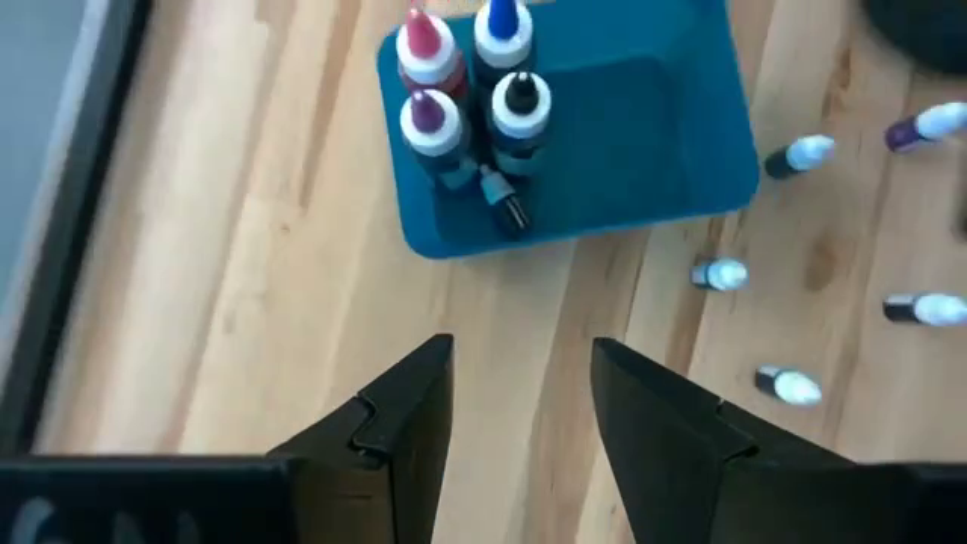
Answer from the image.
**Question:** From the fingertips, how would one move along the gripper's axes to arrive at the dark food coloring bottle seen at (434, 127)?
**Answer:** left by 3.4 centimetres; up by 4.3 centimetres; forward by 13.5 centimetres

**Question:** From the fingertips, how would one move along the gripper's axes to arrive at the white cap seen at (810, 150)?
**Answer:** right by 17.0 centimetres; up by 2.9 centimetres; forward by 18.2 centimetres

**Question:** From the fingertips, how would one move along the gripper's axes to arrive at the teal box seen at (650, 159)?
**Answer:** right by 9.4 centimetres; up by 1.9 centimetres; forward by 22.3 centimetres

